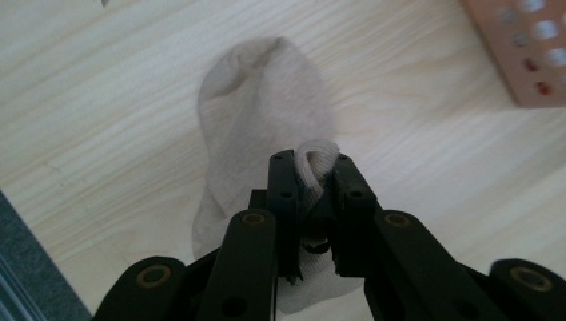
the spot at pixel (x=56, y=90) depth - 0.16 metres
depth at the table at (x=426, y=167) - 0.18 metres
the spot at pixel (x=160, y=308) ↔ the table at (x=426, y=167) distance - 0.17 metres
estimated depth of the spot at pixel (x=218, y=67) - 0.17 metres
